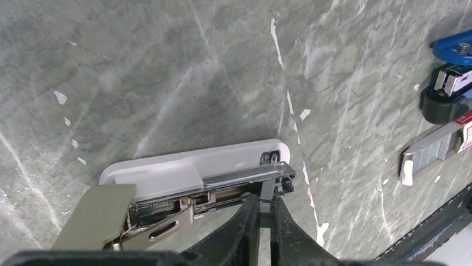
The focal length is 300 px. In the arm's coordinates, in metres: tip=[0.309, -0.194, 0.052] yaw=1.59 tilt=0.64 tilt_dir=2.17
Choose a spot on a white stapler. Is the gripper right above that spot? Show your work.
White stapler: pixel (194, 168)
Spot straight below the gripper: (255, 188)
Offset right in the image: about -0.026 m
Offset up in the image: about 0.012 m
Image right, in the arm's axes = (cos(yaw), sin(yaw)) = (cos(1.59), sin(1.59)) = (-0.019, 1.000)
Image up, in the arm's axes = (-sin(yaw), cos(yaw)) = (-1.000, -0.019)
Move = offset right * image right + offset up * image up = -0.026 * (-0.019, 1.000) + 0.012 * (-1.000, -0.019) = (-0.012, -0.026) m
Goal = tip + move = (0.309, -0.194) + (-0.012, -0.026) = (0.297, -0.220) m
Distance to move = sqrt((-0.012)^2 + (-0.026)^2) = 0.029 m
Lined up (within 0.02 m)? 0.029 >= 0.02, so no
